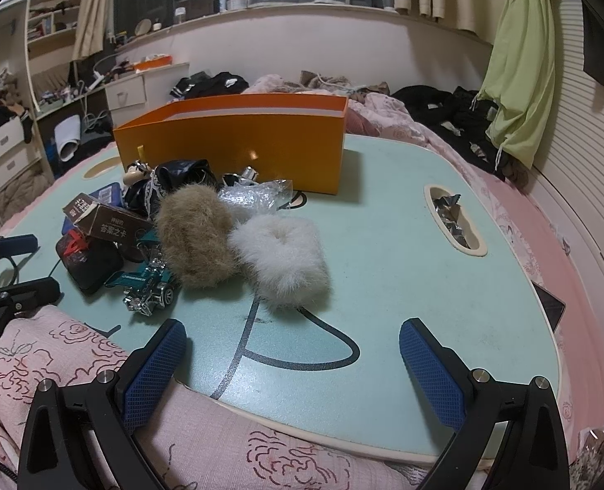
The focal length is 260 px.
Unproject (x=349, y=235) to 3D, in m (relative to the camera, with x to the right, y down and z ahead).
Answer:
(0.032, -0.006, 0.170)

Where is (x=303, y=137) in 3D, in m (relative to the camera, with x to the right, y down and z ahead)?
(0.002, -0.080, 0.178)

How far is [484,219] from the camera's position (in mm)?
193

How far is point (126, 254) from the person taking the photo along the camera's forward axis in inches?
5.44

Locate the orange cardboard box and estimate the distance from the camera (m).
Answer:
[243, 150], 0.192 m

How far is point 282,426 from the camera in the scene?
3.15 inches

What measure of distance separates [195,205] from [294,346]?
0.081 m

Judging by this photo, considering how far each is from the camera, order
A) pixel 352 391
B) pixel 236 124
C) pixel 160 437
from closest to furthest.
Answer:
pixel 160 437, pixel 352 391, pixel 236 124

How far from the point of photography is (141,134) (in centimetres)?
19.1

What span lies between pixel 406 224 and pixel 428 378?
0.128 m

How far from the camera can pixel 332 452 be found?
0.235 feet

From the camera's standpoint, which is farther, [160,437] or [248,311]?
[248,311]

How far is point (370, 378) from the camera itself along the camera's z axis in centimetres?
9.7

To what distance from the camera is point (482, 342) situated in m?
0.105

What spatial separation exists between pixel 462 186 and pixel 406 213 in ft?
0.373

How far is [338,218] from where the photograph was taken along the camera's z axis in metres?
0.184

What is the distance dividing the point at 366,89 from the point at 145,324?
50.56 inches

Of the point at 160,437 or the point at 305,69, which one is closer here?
the point at 160,437
